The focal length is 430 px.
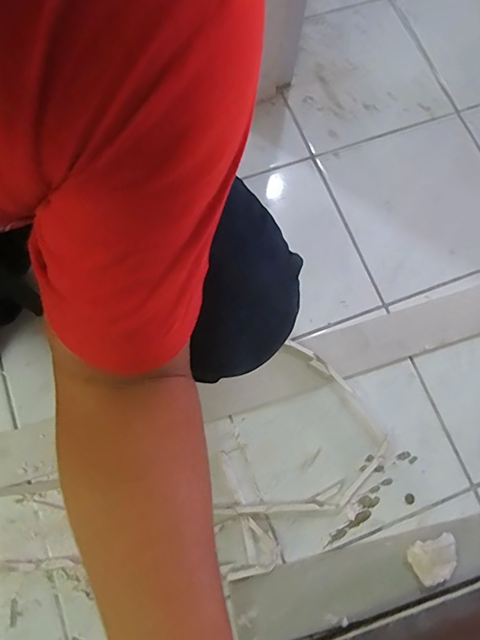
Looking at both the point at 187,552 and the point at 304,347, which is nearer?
the point at 187,552

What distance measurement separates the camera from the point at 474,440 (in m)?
0.66

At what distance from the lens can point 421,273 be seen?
28.41 inches

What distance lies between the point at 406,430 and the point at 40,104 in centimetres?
63.8

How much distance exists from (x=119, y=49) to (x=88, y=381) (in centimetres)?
19.8

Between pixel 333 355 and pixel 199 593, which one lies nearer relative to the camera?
pixel 199 593

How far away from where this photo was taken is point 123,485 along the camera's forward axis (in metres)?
0.25

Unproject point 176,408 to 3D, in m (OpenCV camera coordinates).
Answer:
(-0.042, 0.058, 0.283)

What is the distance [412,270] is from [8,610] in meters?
0.77

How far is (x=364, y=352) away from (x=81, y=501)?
50.9 cm

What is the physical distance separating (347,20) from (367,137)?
0.862ft

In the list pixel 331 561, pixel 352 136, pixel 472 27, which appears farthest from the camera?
pixel 472 27

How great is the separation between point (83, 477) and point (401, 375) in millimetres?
539

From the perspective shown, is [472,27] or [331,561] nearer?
[331,561]

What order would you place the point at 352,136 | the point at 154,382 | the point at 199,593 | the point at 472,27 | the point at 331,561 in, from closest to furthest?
the point at 199,593 → the point at 154,382 → the point at 331,561 → the point at 352,136 → the point at 472,27

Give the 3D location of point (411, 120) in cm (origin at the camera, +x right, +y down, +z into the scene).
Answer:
(31.7, -36.9, 79.7)

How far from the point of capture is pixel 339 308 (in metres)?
0.71

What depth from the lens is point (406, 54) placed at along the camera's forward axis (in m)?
0.84

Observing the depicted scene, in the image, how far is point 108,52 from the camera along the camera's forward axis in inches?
5.59

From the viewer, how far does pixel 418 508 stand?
2.033 feet

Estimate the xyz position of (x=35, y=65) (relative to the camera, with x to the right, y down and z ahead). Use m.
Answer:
(-0.070, -0.087, 0.147)

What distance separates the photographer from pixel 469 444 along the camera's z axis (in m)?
0.65

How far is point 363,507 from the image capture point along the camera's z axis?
2.034 feet
